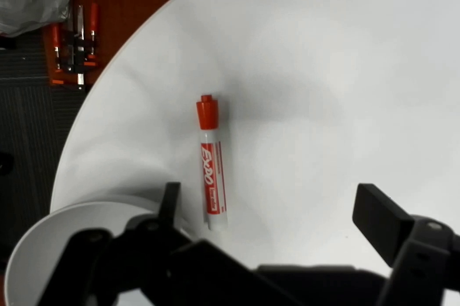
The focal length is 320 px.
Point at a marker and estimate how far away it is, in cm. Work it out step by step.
Location: (208, 110)
Endpoints: (206, 94), (217, 230)
Span in pixels = √((217 - 206)² + (230 - 94)²) = 136 px
Physical span ≈ 12.3 cm
Depth = focal length · physical span / span in pixels = 320 · 12.3 / 136 = 28.9 cm
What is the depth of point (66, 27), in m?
0.913
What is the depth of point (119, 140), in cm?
28.0
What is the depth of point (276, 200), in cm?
29.7
